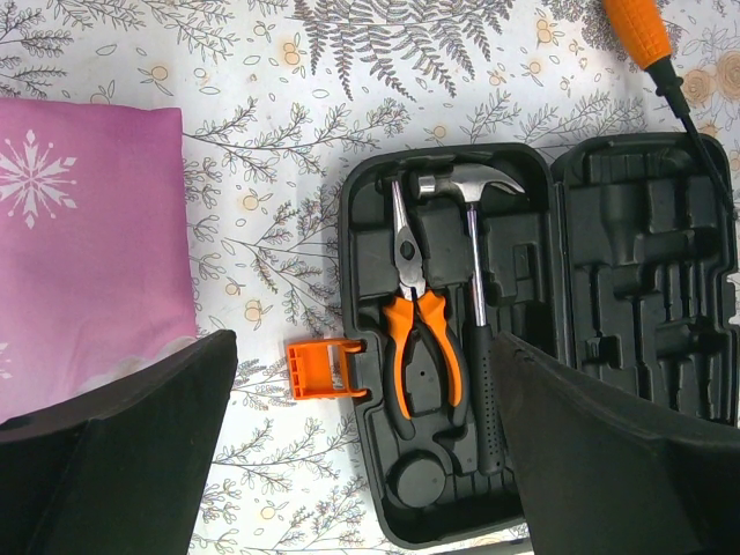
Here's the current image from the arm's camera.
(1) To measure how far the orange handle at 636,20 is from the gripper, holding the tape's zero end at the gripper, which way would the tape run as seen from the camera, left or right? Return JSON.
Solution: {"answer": "right"}
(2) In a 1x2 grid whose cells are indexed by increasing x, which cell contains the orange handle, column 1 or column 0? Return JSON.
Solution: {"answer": "column 1"}
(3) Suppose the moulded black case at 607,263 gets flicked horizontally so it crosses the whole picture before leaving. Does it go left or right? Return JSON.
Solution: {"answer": "left"}
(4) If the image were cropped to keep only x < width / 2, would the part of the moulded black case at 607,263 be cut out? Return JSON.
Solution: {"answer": "yes"}
